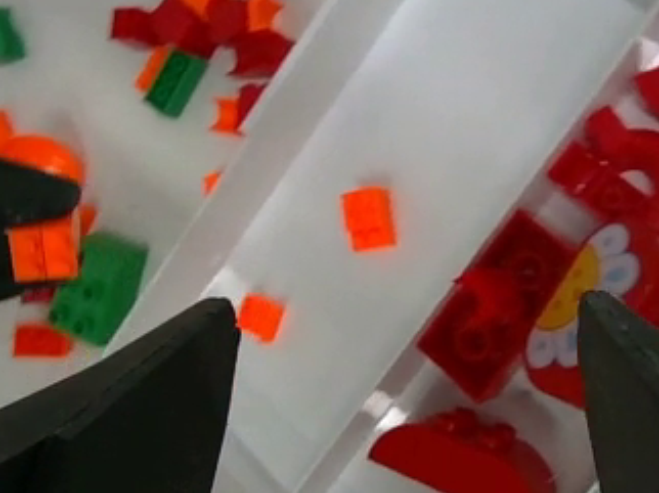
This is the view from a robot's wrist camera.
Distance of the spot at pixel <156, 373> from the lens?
Roughly 111 mm.
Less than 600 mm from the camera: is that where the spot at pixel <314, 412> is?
Yes.
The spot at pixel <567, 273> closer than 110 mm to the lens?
No.
